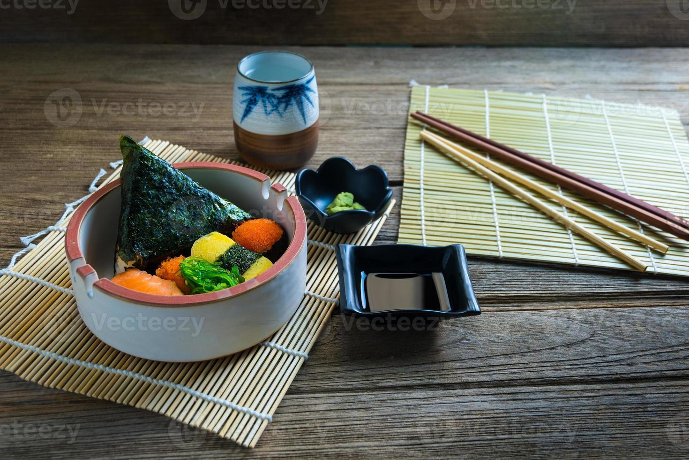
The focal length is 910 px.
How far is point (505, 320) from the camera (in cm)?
62.0
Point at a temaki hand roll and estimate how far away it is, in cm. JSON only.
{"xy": [163, 210], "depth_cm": 59.4}
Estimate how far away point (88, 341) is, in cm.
58.2
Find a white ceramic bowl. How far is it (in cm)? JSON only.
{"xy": [197, 311], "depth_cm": 53.4}
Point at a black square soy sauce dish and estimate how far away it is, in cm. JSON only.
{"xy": [404, 274], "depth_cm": 63.4}
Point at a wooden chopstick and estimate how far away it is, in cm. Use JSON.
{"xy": [552, 195], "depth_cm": 72.2}
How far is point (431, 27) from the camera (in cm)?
97.8
